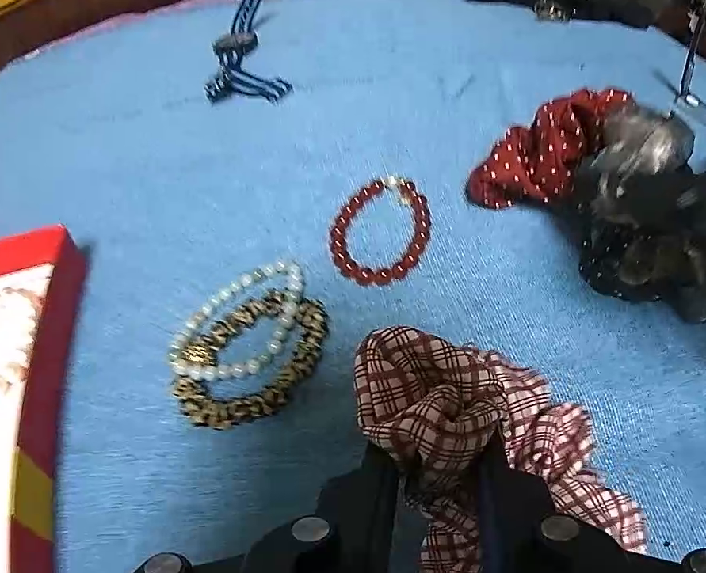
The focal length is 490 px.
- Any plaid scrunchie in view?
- yep
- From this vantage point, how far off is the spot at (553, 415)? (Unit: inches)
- 4.7in
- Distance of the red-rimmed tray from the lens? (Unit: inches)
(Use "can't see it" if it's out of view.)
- 6.7in
